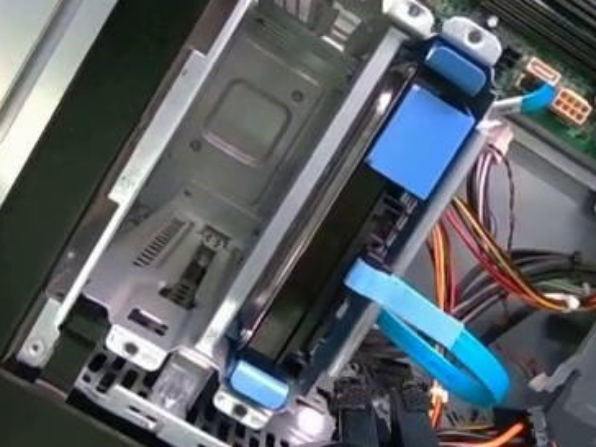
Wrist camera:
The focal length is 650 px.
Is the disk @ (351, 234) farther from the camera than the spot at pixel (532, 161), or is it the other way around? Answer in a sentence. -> Between the disk @ (351, 234) and the spot at pixel (532, 161), the object deeper in the scene is the spot at pixel (532, 161).
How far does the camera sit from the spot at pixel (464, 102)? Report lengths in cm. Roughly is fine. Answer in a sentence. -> The z-distance from the camera to the spot at pixel (464, 102) is 19 cm.
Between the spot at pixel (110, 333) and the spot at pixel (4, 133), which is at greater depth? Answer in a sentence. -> Of the spot at pixel (110, 333) and the spot at pixel (4, 133), the more distant from the viewpoint is the spot at pixel (4, 133).
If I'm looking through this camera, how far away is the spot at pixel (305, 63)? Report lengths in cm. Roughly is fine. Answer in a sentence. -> The image puts the spot at pixel (305, 63) at a depth of 33 cm.
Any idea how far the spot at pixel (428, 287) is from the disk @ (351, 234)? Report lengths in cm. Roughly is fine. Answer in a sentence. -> Measured in 3D, the distance from the spot at pixel (428, 287) to the disk @ (351, 234) is 16 cm.
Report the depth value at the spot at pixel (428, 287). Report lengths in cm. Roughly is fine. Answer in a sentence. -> The range from the camera to the spot at pixel (428, 287) is 34 cm.
